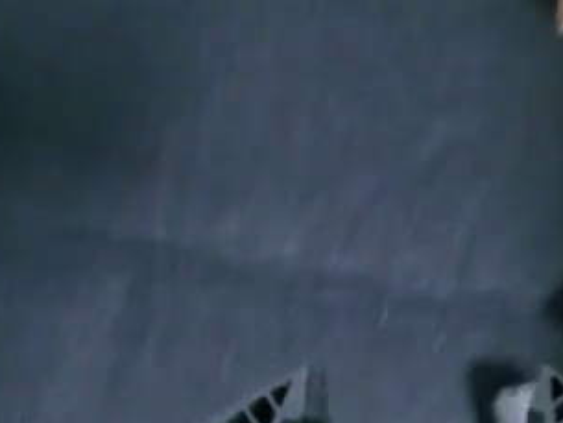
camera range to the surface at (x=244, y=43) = 267 mm
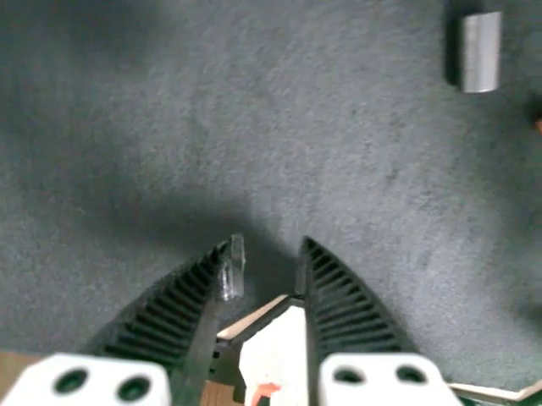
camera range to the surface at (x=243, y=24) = 179 mm
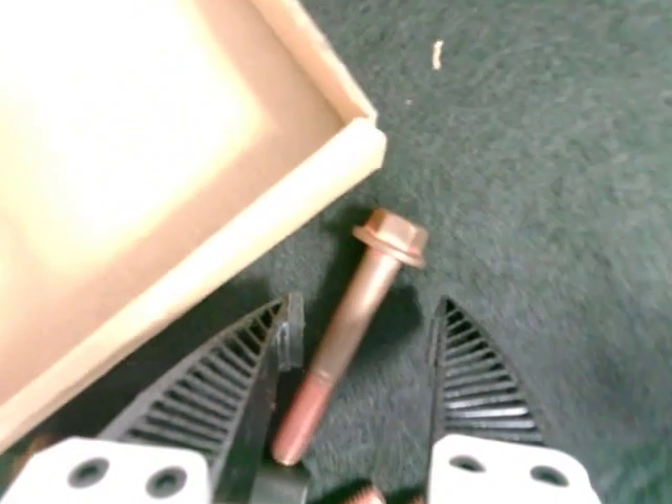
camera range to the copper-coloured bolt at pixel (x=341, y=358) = 115 mm
